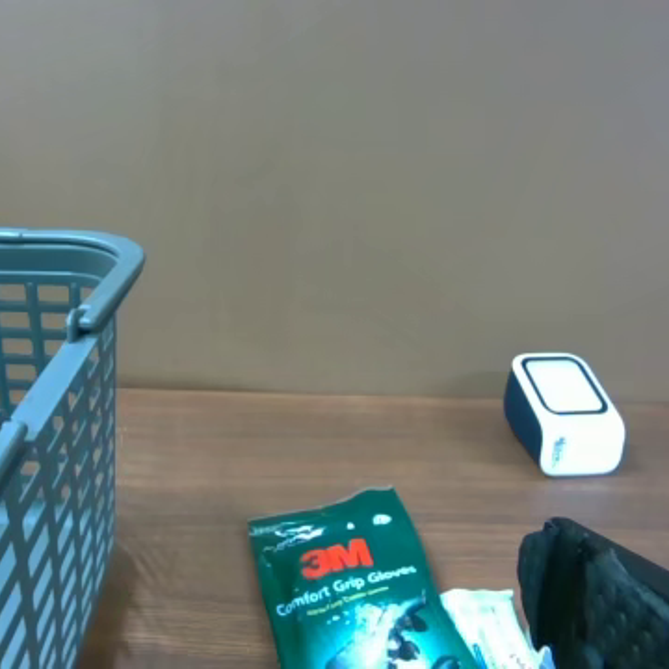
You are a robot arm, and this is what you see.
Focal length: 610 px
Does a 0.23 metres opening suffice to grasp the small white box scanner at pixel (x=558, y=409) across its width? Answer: yep
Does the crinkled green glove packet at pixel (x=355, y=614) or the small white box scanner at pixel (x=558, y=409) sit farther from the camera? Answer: the small white box scanner
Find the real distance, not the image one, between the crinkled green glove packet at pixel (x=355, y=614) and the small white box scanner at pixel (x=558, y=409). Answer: 0.336 metres
